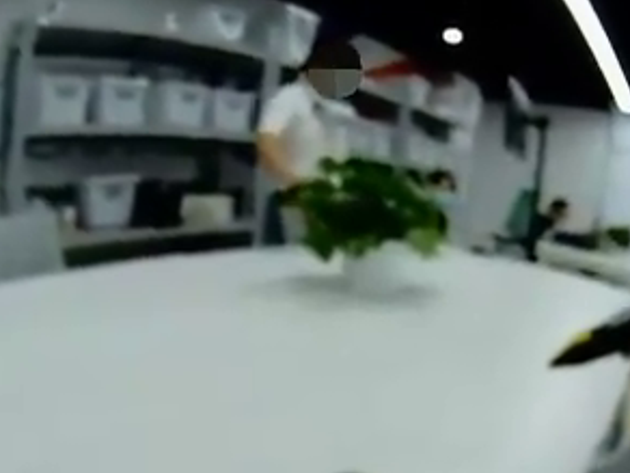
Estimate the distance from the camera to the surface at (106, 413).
1.4 ft
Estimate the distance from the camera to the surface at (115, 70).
8.2 ft
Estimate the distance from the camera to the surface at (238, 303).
2.8 ft
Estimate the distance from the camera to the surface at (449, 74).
14.6 ft
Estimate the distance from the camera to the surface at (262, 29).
9.0 ft
